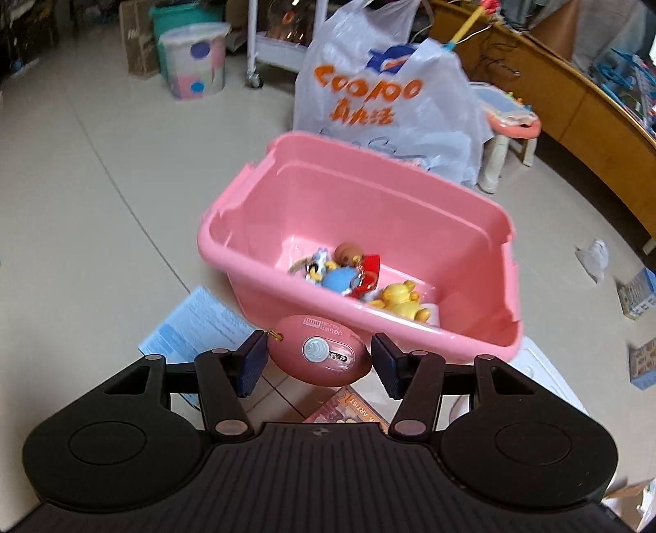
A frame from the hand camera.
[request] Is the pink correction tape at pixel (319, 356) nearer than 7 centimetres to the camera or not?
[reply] No
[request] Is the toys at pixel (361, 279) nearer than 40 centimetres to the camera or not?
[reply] Yes
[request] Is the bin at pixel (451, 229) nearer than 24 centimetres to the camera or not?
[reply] No
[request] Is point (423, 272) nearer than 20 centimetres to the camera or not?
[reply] No
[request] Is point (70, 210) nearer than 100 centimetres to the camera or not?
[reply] Yes
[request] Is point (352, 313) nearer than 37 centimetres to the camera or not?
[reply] Yes
